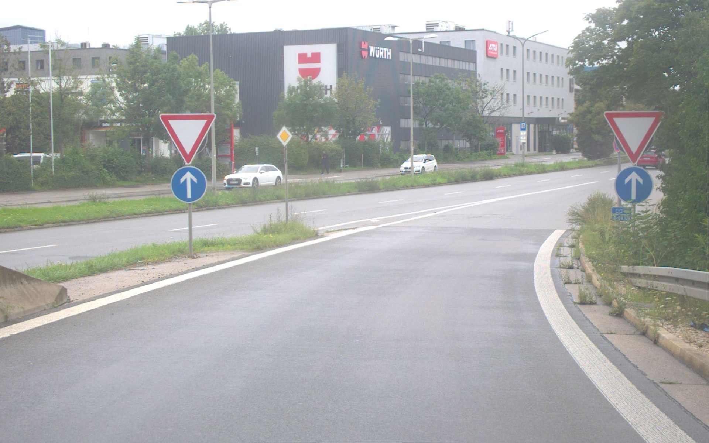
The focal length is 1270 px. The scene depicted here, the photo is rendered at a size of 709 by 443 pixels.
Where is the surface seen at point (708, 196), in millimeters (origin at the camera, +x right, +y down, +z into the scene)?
(5793, -327, 20585)

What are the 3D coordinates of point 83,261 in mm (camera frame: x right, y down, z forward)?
(-5361, 878, 25216)

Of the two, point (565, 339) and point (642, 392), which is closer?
point (642, 392)

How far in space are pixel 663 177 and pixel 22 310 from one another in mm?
14628

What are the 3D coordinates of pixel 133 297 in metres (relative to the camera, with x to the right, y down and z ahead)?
(-2.94, 1.07, 16.97)

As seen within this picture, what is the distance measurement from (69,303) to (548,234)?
2148cm

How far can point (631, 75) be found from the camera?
25833 millimetres

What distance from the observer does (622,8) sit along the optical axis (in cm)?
2613

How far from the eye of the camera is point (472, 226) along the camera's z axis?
38418 mm

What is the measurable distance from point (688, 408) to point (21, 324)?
25.0ft

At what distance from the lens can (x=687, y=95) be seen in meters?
23.5

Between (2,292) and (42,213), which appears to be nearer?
(2,292)

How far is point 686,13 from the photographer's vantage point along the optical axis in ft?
78.9

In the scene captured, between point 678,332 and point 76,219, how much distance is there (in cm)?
2935

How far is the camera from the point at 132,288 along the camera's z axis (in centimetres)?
1875

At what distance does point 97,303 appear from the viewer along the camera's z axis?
16.1m

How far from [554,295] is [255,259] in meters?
7.84

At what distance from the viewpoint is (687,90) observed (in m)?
23.5

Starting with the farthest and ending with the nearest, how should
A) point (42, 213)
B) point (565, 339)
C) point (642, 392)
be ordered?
point (42, 213) → point (565, 339) → point (642, 392)

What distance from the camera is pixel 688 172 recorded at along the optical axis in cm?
2277

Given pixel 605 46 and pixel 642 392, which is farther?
pixel 605 46

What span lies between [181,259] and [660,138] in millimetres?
9811

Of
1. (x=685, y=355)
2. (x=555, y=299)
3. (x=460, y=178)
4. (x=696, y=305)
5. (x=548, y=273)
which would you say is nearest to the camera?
(x=685, y=355)
